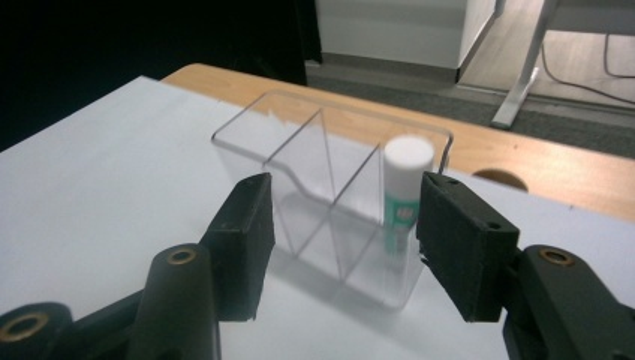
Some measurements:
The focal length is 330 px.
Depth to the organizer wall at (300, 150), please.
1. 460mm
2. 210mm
2
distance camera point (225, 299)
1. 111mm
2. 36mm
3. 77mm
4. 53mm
3
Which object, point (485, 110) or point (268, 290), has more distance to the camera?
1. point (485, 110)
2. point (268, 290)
1
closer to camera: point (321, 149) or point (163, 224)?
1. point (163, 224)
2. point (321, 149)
2
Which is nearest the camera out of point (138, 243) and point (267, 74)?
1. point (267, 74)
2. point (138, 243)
2
